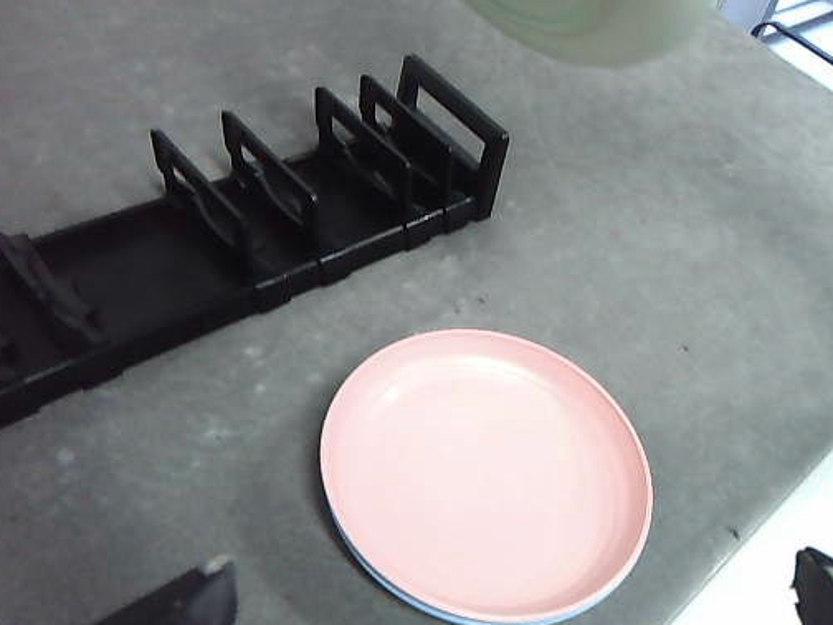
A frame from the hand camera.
Relative position in the image: is the black rack at column 83, row 301 right or left of the pink plate at column 488, row 477?
1: left 2: right
1
Is the pink plate at column 488, row 477 over 0.09 m wide?
1: Yes 2: No
1
Please state whether the pink plate at column 488, row 477 is down or up from the black rack at column 83, row 301 in the image frame.
1: down 2: up
1
